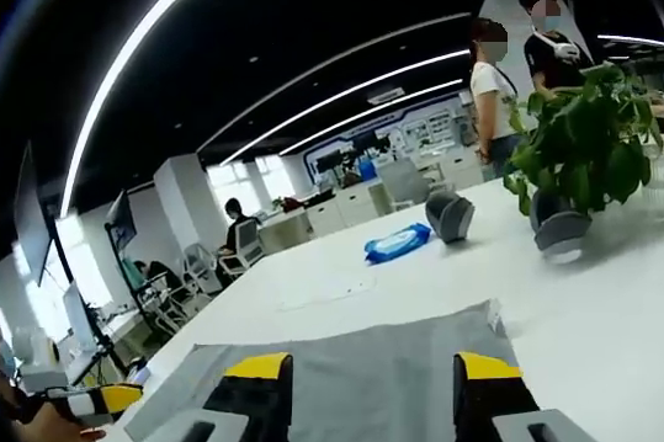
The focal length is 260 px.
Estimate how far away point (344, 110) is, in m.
5.68
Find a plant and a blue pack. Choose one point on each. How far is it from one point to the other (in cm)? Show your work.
Plant: pixel (582, 155), depth ~ 29.5 cm
Blue pack: pixel (382, 249), depth ~ 66.7 cm
Gap across the image ~ 34.3 cm
Depth gap = 66.7 - 29.5 = 37.2 cm
Straight-line distance = sqrt(gap across the image**2 + depth gap**2) = sqrt(34.3**2 + 37.2**2) = 50.6 cm
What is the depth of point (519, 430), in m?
0.05
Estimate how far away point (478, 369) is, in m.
0.08
